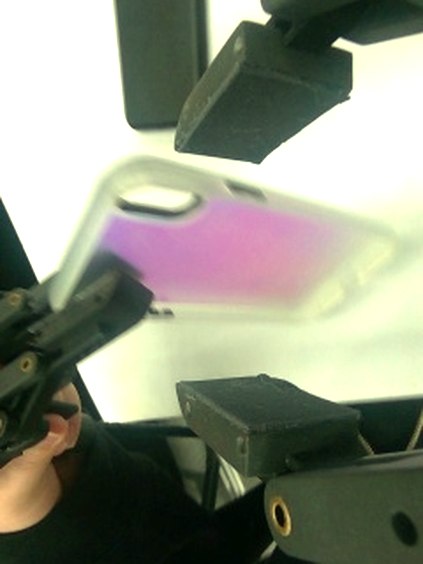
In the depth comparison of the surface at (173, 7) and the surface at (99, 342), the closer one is the surface at (99, 342).
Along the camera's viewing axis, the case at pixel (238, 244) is 6.1 inches out.
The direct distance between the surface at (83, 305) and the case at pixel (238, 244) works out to 2.5 inches.
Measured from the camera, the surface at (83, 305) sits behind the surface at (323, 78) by 2.1 inches.
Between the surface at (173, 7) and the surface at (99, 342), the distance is 9.0 inches.
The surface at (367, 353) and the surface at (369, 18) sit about 8.5 inches from each other.
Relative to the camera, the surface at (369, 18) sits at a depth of 2.7 inches.
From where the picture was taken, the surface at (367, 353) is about 9.8 inches away.
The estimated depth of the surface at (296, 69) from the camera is 3.0 inches.
